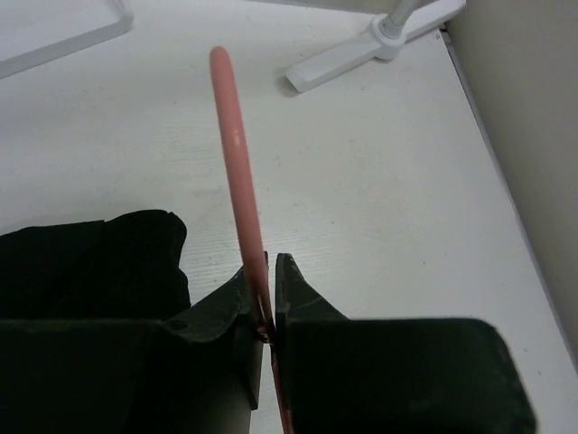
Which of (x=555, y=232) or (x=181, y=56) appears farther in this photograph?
(x=555, y=232)

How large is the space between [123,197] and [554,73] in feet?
1.86

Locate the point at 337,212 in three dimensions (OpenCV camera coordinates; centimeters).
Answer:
(5.3, -1.1, 41.0)

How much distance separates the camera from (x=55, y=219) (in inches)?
12.56

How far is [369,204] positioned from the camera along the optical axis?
42.8 cm

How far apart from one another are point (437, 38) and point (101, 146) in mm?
534

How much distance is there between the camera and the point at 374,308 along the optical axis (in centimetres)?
38.5

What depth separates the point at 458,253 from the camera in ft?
1.46

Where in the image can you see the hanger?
[237, 173]

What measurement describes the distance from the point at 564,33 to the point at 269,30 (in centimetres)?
38.7

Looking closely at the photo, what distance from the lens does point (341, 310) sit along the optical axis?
0.37 m

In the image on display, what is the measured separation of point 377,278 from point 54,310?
30.3cm

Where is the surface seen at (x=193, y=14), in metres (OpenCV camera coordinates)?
(-0.123, -0.262, 0.440)

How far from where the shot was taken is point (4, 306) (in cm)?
23.5

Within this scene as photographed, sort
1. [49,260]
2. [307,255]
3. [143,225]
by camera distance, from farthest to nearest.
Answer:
[307,255]
[143,225]
[49,260]

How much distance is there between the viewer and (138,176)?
354mm

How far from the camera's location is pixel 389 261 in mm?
410

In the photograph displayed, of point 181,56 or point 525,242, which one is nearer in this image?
point 181,56
